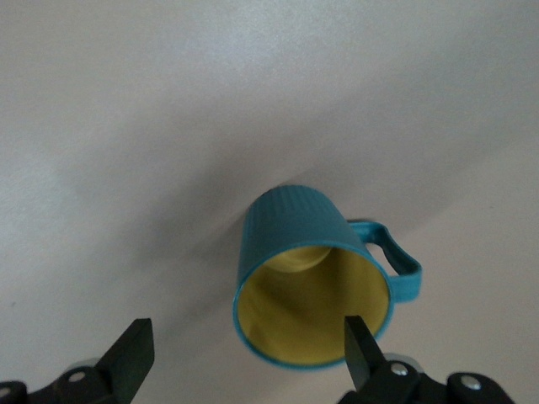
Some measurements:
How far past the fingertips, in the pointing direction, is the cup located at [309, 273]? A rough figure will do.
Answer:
10 cm
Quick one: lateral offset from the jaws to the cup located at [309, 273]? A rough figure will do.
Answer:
right 4 cm
